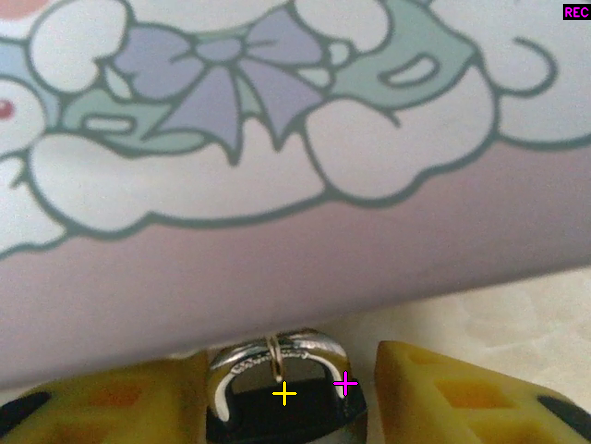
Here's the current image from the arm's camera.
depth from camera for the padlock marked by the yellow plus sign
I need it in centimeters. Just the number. 8.0
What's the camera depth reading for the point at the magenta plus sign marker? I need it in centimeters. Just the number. 7.9
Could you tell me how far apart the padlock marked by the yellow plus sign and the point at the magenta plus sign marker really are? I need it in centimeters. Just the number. 1.4
